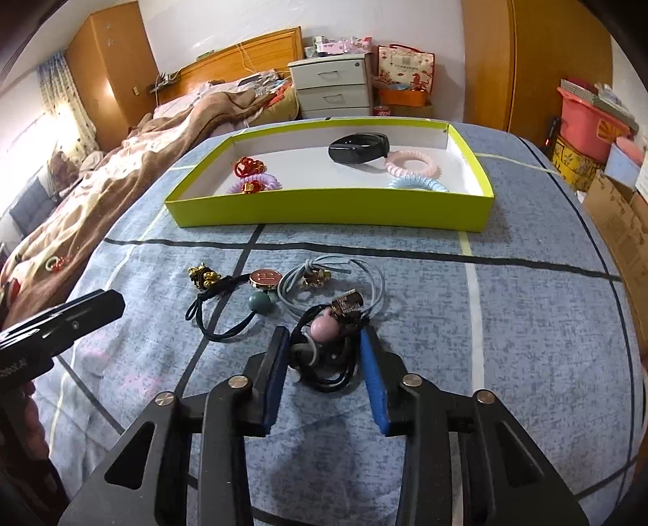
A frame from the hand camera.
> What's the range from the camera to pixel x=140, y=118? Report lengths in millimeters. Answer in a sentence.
The range from the camera to pixel x=140, y=118 is 1425 mm.
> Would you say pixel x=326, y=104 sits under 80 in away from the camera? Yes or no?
yes
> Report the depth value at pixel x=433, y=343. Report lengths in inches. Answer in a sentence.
Pixel x=433, y=343 sits 4.6 in from the camera.
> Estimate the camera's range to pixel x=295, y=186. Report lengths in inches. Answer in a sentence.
In this image, the depth of pixel x=295, y=186 is roughly 8.8 in.
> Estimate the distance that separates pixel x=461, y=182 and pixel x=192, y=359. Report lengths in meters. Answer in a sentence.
In the real scene, pixel x=461, y=182 and pixel x=192, y=359 are separated by 0.254 m, point to point.
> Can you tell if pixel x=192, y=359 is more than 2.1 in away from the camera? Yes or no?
yes
